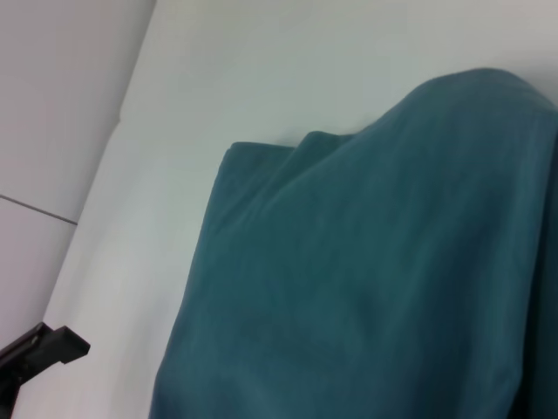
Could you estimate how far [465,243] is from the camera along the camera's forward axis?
0.786ft

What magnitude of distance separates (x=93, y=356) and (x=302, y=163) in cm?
32.4

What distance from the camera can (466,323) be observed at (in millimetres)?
227

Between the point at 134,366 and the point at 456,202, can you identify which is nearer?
the point at 456,202

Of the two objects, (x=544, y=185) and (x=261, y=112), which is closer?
(x=544, y=185)

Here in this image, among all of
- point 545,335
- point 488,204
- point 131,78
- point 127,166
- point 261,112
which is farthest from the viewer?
point 131,78

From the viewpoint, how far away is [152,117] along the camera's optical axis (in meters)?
0.674

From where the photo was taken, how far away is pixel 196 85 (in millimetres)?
594

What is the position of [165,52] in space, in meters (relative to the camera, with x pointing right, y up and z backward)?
(-0.162, 0.217, -0.726)

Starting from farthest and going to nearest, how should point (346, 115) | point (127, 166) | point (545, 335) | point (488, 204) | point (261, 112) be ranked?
1. point (127, 166)
2. point (261, 112)
3. point (346, 115)
4. point (488, 204)
5. point (545, 335)

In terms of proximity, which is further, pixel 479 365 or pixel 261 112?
pixel 261 112

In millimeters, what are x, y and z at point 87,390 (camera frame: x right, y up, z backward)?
(-192, -175, -522)

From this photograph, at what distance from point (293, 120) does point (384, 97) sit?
93 mm

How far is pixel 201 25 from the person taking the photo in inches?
25.66

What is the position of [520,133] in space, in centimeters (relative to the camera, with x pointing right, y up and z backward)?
(10.8, 3.6, -24.3)

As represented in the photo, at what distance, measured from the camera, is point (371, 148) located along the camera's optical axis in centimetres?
31.1

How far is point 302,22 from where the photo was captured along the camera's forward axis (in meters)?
0.453

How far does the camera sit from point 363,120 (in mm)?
340

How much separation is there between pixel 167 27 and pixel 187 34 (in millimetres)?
93

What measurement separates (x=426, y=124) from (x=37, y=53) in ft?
2.134

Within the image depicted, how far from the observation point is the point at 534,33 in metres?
0.262

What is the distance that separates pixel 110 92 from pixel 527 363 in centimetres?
74.7

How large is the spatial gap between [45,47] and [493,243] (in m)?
0.719
